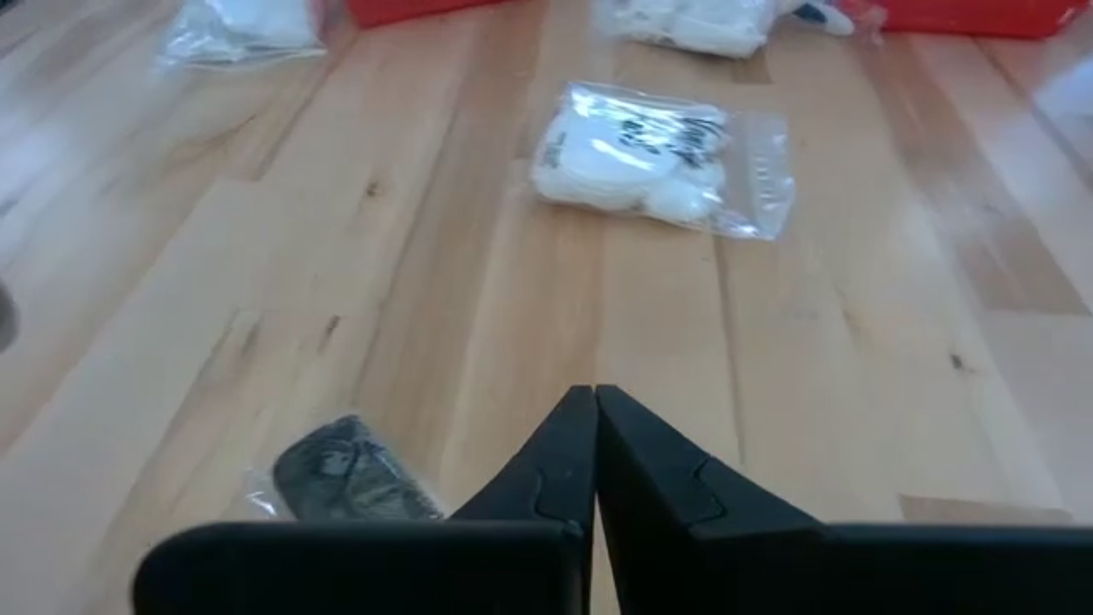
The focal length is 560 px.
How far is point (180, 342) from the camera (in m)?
0.19
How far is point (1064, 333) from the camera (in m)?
0.19
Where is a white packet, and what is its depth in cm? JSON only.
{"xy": [677, 161], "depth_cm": 22.8}
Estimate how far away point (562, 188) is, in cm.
22.0
